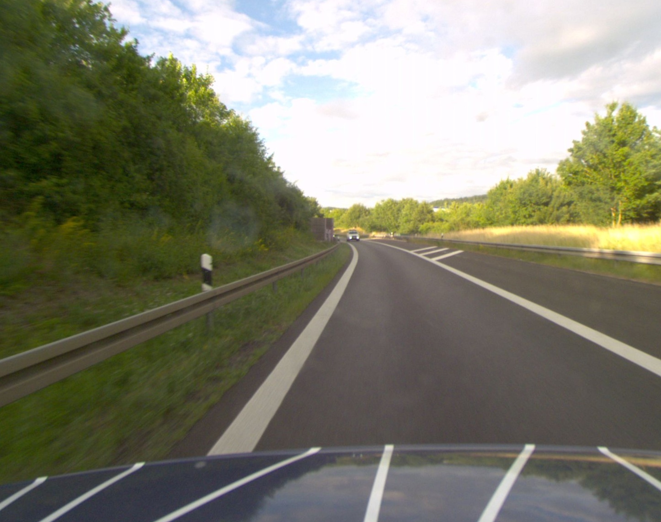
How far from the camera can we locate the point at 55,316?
24.1 ft

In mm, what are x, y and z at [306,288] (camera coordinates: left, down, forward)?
(559, 769, 12244)

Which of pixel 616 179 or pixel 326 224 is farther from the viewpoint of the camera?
pixel 326 224

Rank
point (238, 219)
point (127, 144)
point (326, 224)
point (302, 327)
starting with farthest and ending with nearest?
point (326, 224) > point (238, 219) > point (127, 144) > point (302, 327)

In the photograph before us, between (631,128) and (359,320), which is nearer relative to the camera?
(359,320)

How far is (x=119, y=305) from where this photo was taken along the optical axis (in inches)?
334

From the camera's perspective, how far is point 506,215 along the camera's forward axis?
46.5 metres

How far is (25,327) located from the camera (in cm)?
669

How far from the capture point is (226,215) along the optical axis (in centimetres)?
1900

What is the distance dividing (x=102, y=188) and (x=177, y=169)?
285 centimetres

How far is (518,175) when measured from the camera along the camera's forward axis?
161 feet

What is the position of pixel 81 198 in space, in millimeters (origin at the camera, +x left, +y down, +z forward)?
(5768, -1522, 10813)

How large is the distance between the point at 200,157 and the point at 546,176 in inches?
1601

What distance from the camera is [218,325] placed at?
25.5 feet

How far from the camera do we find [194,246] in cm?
1406

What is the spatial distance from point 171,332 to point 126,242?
6.32 metres

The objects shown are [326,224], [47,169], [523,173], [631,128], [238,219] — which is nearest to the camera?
[47,169]

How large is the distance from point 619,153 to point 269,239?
20915 millimetres

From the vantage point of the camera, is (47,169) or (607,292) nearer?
(607,292)

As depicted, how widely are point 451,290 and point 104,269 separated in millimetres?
8036

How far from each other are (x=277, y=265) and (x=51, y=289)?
11.6m

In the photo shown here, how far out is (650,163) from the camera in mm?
22577

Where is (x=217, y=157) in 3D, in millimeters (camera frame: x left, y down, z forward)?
(5370, -5195, 21395)
